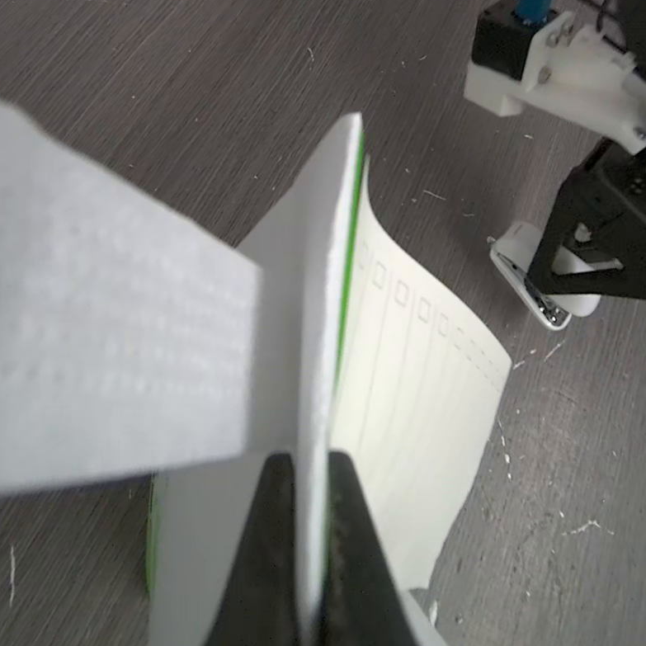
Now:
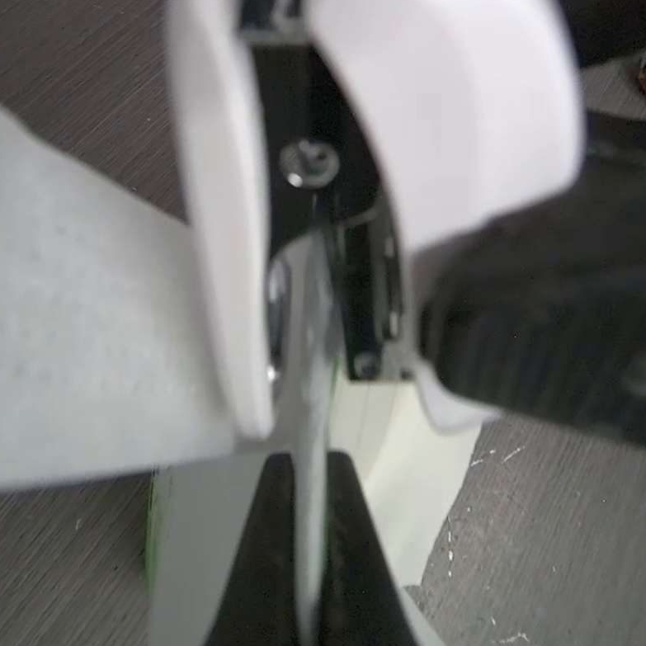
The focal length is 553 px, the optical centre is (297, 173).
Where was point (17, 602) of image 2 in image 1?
[84, 576]
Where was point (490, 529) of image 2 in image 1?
[543, 426]
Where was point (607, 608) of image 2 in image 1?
out of view
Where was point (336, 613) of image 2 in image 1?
on the gripper
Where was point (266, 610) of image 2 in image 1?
on the gripper
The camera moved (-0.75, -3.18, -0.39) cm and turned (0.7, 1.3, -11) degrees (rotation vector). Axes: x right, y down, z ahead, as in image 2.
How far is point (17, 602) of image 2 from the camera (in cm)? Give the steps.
Match in image 1: (84, 576)
Lens distortion: small, but non-square pixels can throw off triangulation
Depth ≈ 27.2 cm
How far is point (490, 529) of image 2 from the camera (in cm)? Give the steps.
Match in image 1: (543, 426)
Lens distortion: small, but non-square pixels can throw off triangulation
Depth ≈ 33.9 cm
